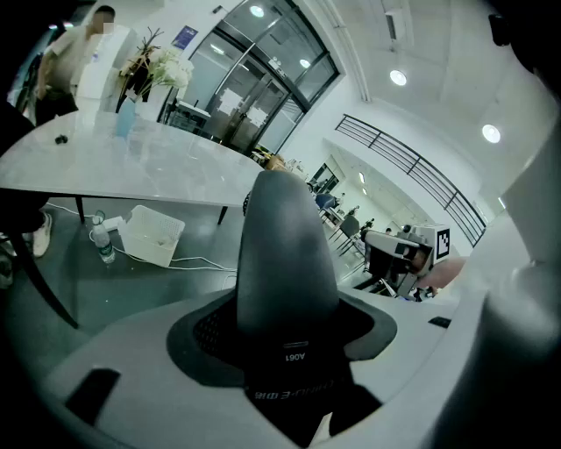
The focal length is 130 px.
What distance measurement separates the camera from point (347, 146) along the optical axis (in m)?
3.87

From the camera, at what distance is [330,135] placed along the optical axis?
4126mm

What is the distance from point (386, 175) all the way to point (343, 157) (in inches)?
73.36

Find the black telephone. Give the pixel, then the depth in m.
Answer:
[283,245], 0.092 m

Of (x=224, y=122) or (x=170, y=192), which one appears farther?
(x=224, y=122)

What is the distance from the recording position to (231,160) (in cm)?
63.0

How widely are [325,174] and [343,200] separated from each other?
1.34 meters

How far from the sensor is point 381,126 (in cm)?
312.5

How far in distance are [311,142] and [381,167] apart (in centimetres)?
245.0

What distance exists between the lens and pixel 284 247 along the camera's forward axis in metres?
0.09

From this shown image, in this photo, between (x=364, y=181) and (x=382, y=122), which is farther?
(x=364, y=181)

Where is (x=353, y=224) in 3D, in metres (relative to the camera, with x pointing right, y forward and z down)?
(1.629, 2.764, 0.012)

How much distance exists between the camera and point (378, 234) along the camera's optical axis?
0.20 m

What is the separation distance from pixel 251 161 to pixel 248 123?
3.08 m

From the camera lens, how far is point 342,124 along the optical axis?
3885 millimetres

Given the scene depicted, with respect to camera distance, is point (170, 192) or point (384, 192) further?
point (384, 192)

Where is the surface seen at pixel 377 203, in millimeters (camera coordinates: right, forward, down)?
(3864, 4621, -827)

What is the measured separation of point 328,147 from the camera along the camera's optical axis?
176.54 inches
